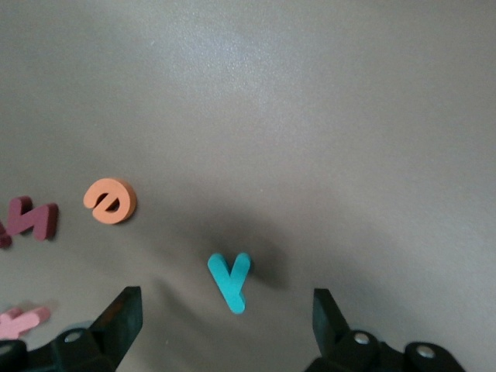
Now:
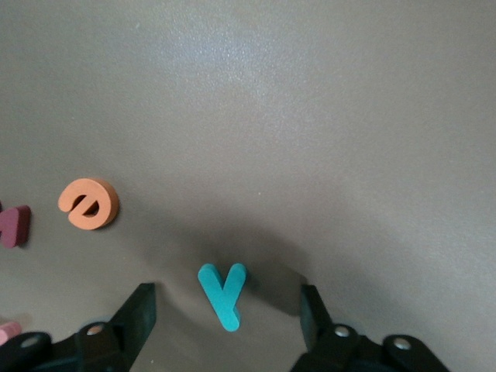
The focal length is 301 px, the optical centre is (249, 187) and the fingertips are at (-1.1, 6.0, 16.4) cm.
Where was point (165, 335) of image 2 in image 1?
[178, 317]
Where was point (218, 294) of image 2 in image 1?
[225, 281]
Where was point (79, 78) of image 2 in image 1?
[101, 89]
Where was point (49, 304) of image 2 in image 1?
[75, 292]
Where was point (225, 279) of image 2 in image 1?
[231, 267]
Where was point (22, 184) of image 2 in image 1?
[50, 183]
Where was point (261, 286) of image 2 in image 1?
[264, 272]
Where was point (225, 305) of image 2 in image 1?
[232, 290]
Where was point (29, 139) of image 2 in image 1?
[56, 144]
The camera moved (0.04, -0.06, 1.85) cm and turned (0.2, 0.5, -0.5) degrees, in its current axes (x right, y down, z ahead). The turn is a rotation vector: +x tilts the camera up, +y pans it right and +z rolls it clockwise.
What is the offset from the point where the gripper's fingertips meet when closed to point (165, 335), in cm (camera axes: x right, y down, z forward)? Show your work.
Match in image 1: (178, 317)
Lens distortion: small
Without the rotation = (178, 317) rotated by (-0.2, -0.5, 0.5) degrees = (174, 318)
Parallax in y = 318 − 335 = -17 px
Pixels from centre = 318 − 187 = 131 px
Depth = (focal length × move down − pixels from centre × move ahead) ÷ parallax = (301 × (-0.06) − 131 × 1.85) ÷ (-17) = (-18.06 − 242.35) ÷ (-17) = -260.41 ÷ (-17) = 15.3 cm
Right of the camera = (x − centre x) × depth ÷ focal length = (165 − 249) × 15.3 ÷ 301 = -4.3 cm
Down from the camera = (y − centre y) × depth ÷ focal length = (335 − 187) × 15.3 ÷ 301 = 7.5 cm
From the fingertips = (right, down, depth) − fingertips = (-4.3, 7.5, 15.3) − (-1.1, 6.0, 16.4) = (-3.2, 1.5, -1.1) cm
Would the fingertips close on that exact spot? maybe
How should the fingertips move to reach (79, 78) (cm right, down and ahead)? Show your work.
Match in image 1: (101, 89)
Lens distortion: small
Without the rotation = (101, 89) rotated by (-0.2, -0.5, 0.5) degrees = (99, 88)
Parallax in x = 99 − 79 = 20 px
Pixels from centre = 99 − 249 = -150 px
Depth = (focal length × move right − pixels from centre × move ahead) ÷ parallax = (301 × 0.04 − (-150) × 1.85) ÷ 20 = (12.04 − (-277.5)) ÷ 20 = 289.54 ÷ 20 = 14.5 cm
Right of the camera = (x − centre x) × depth ÷ focal length = (79 − 249) × 14.5 ÷ 301 = -8.2 cm
Down from the camera = (y − centre y) × depth ÷ focal length = (78 − 187) × 14.5 ÷ 301 = -5.3 cm
From the fingertips = (right, down, depth) − fingertips = (-8.2, -5.3, 14.5) − (-1.1, 6.0, 16.4) = (-7.1, -11.3, -1.9) cm
Would the fingertips close on that exact spot? no
